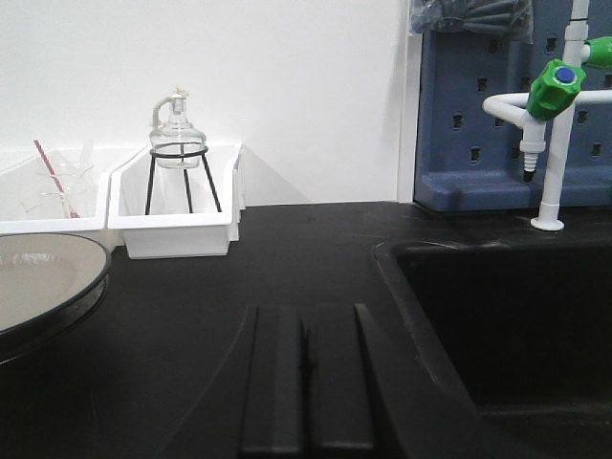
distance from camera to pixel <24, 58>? 741 millimetres.
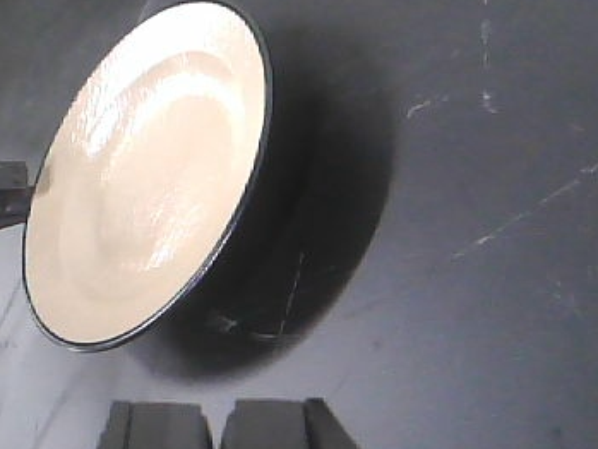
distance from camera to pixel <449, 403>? 351 millimetres.
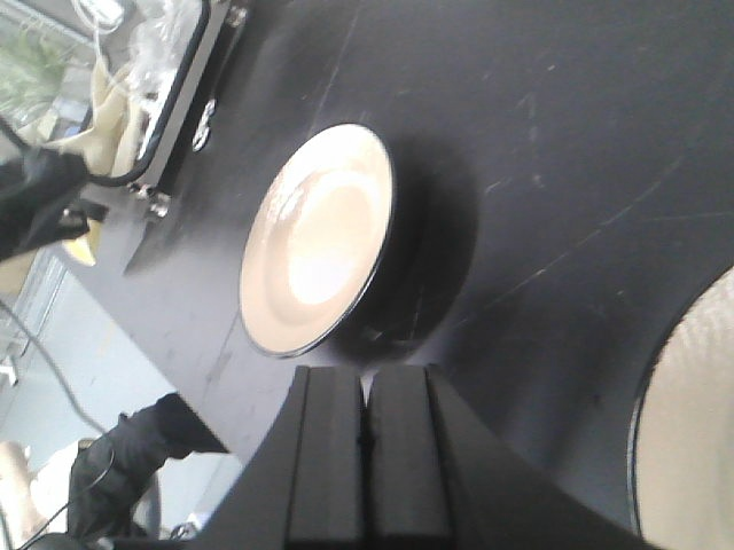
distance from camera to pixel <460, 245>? 429 millimetres.
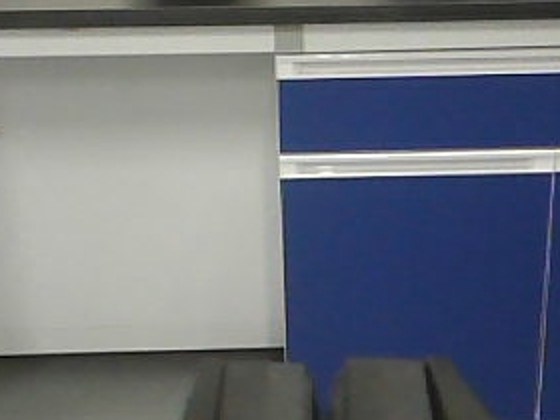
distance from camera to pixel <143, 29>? 1328 millimetres.
